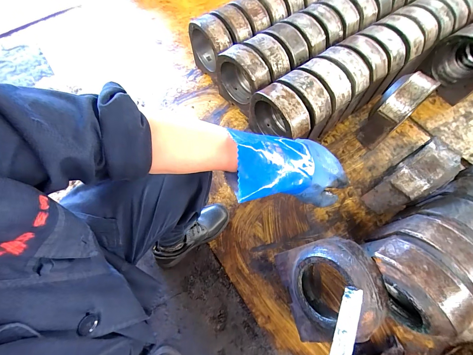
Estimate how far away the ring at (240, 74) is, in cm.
84.7
